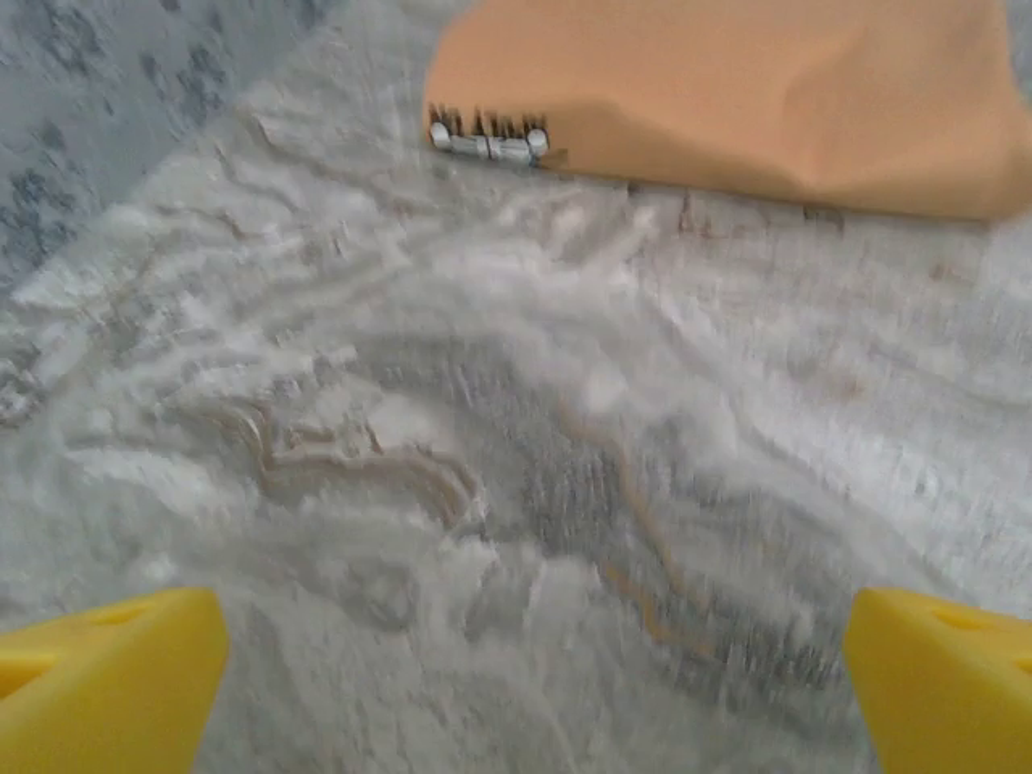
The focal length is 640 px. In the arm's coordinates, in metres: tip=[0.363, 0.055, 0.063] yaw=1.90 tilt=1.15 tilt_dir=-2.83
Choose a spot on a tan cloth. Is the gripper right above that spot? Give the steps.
Tan cloth: pixel (882, 105)
Spot straight below the gripper: (528, 700)
Error right in the picture ≈ 0.115 m
Error up in the picture ≈ 0.170 m
Picture right, in the arm's axes = (cos(yaw), sin(yaw)) = (cos(1.90), sin(1.90)) = (-0.323, 0.946)
Picture up, in the arm's axes = (-sin(yaw), cos(yaw)) = (-0.946, -0.323)
Move = error right * picture right + error up * picture up = 0.115 * (-0.323, 0.946) + 0.170 * (-0.946, -0.323) = (-0.198, 0.054) m
New position = tip + move = (0.363, 0.055) + (-0.198, 0.054) = (0.165, 0.109) m
Distance to move = sqrt((-0.198)^2 + 0.054^2) = 0.205 m
Lined up (within 0.02 m)? 0.205 >= 0.02, so no
